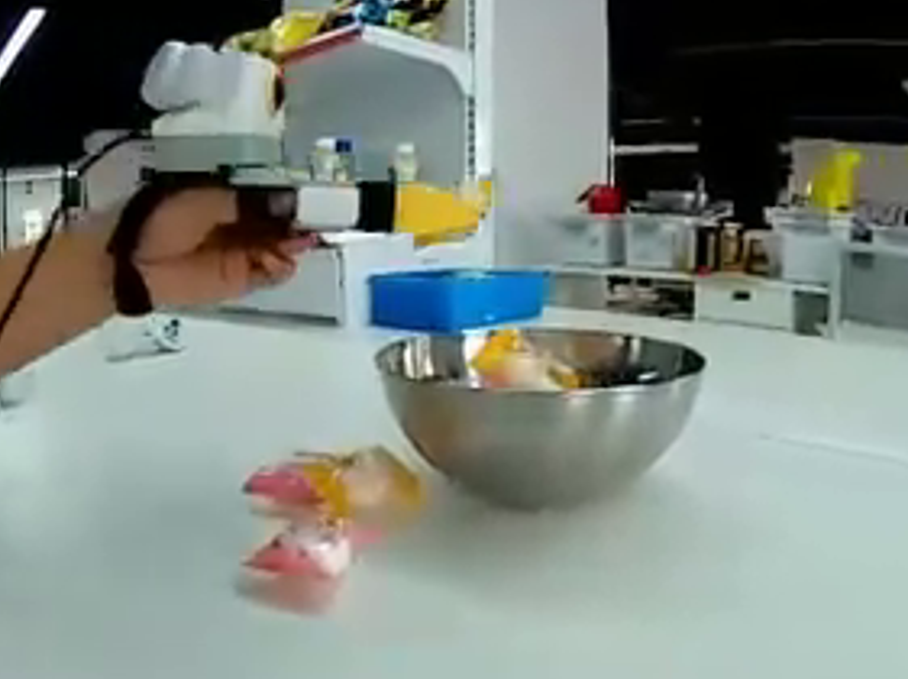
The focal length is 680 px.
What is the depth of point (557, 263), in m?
3.121
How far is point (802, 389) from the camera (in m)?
0.712
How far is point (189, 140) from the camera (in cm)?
31.7
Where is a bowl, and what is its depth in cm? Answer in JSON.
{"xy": [525, 451], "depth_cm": 34.0}
